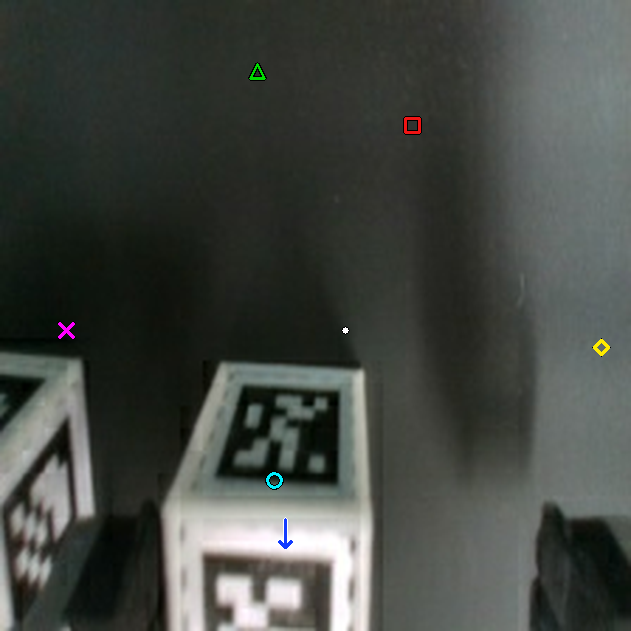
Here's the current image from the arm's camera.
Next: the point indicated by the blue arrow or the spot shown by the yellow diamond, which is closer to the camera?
The point indicated by the blue arrow, by the look of it.
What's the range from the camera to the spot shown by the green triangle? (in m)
Roughly 0.084 m from the viewpoint.
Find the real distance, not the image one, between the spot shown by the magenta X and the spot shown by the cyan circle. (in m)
That's roughly 0.054 m.
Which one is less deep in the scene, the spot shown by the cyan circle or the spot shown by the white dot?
The spot shown by the cyan circle is closer to the camera.
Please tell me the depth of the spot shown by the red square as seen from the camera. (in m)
I'd say 0.085 m.
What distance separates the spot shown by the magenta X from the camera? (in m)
Depth: 0.095 m.
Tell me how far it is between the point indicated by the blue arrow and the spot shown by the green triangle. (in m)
Somewhere around 0.049 m.
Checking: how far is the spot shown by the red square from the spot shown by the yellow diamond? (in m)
Approximately 0.047 m.
